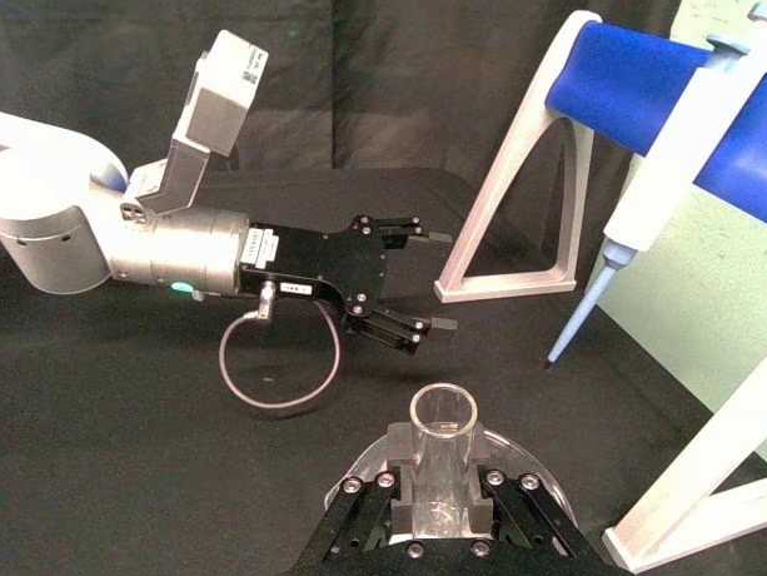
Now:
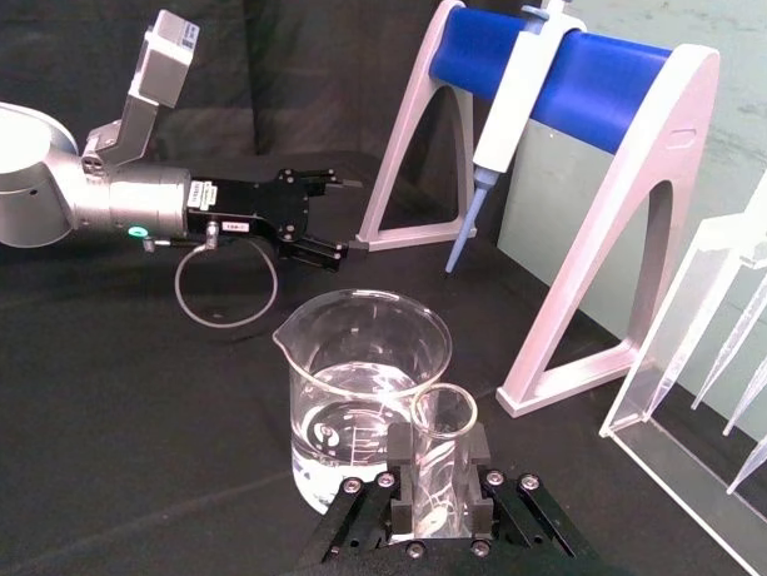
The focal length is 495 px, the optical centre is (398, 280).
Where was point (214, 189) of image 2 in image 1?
[275, 240]
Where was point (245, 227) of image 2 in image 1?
[308, 290]
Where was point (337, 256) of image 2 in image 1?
[415, 337]
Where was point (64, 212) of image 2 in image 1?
[101, 258]
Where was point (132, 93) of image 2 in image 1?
[177, 136]
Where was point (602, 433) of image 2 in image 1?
out of view
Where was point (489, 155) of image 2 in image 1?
[628, 230]
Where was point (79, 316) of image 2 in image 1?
[117, 364]
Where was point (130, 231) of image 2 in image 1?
[174, 285]
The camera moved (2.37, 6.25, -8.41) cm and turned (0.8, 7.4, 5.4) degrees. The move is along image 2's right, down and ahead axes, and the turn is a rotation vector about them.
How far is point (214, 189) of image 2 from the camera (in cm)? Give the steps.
Match in image 1: (275, 240)
Lens distortion: small
Without the rotation = (275, 240) rotated by (-0.8, -7.4, -5.4) degrees = (202, 261)
Parallax in y = 261 - 189 = 72 px
Pixels from centre = 261 - 280 = -19 px
Depth = (focal length · move down - pixels from centre · move ahead) / parallax = (495 · 6.25 - (-19) · (-8.41)) / 72 = (3093.75 - 159.79) / 72 = 2933.96 / 72 = 40.7 cm
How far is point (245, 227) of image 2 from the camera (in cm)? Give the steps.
Match in image 1: (308, 290)
Lens distortion: small
Without the rotation = (308, 290) rotated by (-0.8, -7.4, -5.4) degrees = (242, 309)
Parallax in y = 309 - 227 = 82 px
Pixels from centre = 309 - 280 = 29 px
Depth = (focal length · move down - pixels from centre · move ahead) / parallax = (495 · 6.25 - 29 · (-8.41)) / 82 = (3093.75 - (-243.89)) / 82 = 3337.64 / 82 = 40.7 cm
